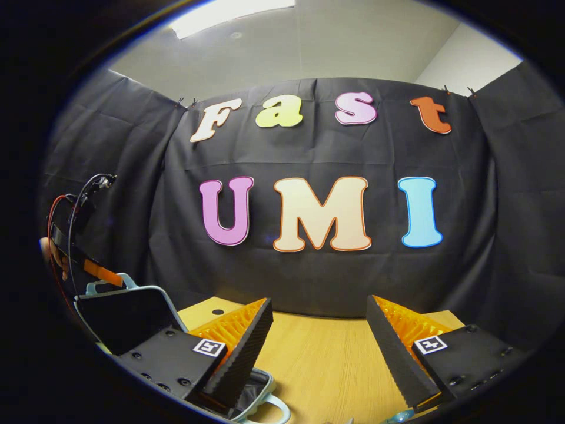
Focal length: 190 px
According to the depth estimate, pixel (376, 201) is 645 mm from the camera.
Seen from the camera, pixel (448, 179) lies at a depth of 540 mm.
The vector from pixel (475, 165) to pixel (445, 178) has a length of 222 mm.
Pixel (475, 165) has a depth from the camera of 478 mm.
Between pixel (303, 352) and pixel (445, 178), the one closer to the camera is pixel (303, 352).
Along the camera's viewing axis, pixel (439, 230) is 534 mm out.
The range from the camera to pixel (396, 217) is 610 mm.
